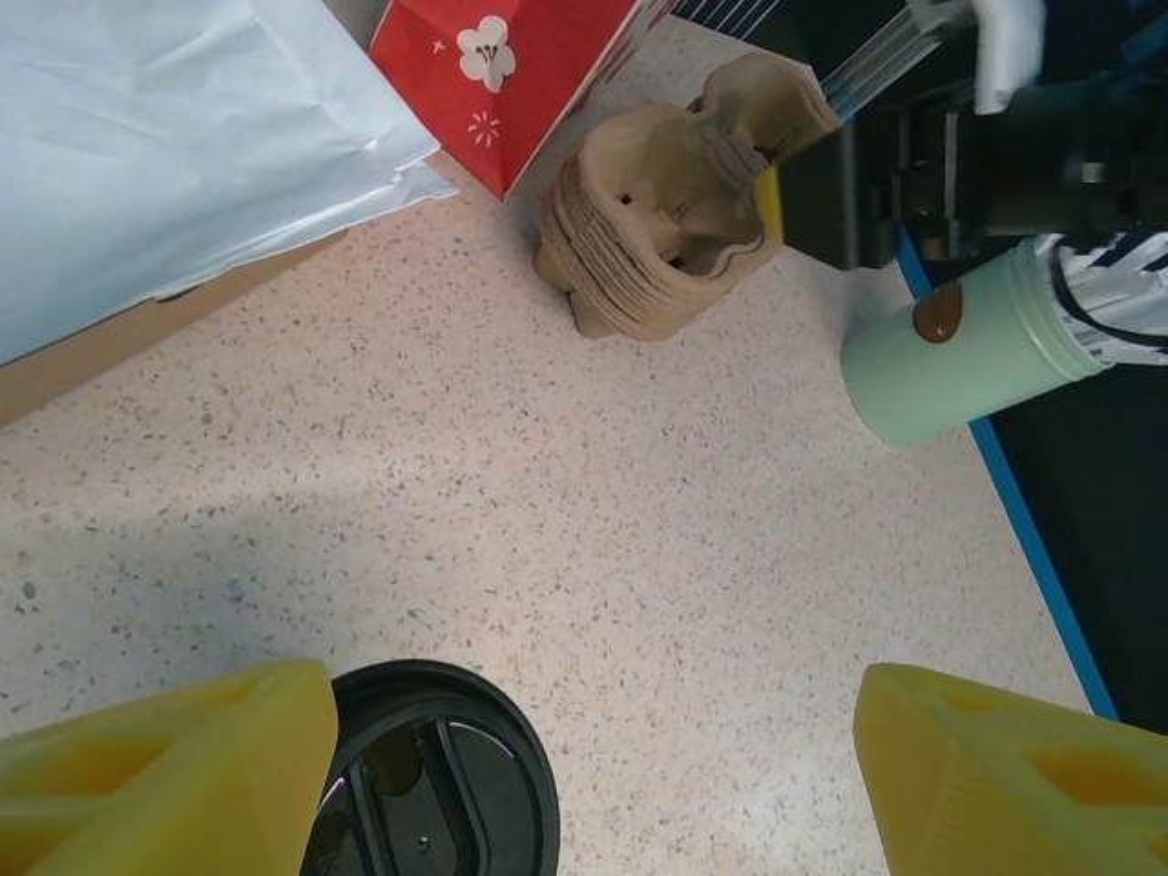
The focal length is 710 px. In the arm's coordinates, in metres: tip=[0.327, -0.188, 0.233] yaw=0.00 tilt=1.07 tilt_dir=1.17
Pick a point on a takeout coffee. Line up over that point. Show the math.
Takeout coffee: pixel (429, 776)
Where the gripper would land: (355, 737)
Error right in the image ~ 0.022 m
Error up in the image ~ -0.008 m
Image right, in the arm's axes = (cos(yaw), sin(yaw)) = (cos(0.00), sin(0.00)) = (1.000, 0.000)
Image up, in the arm's axes = (-sin(yaw), cos(yaw)) = (0.000, 1.000)
Move = error right * image right + error up * image up = 0.022 * (1.000, 0.000) + (-0.008) * (0.000, 1.000) = (0.022, -0.008) m
Target = tip + move = (0.327, -0.188) + (0.022, -0.008) = (0.349, -0.196) m
Length of the move = sqrt(0.022**2 + (-0.008)**2) = 0.023 m
Lined up already (within 0.02 m)? 0.023 >= 0.02, so no
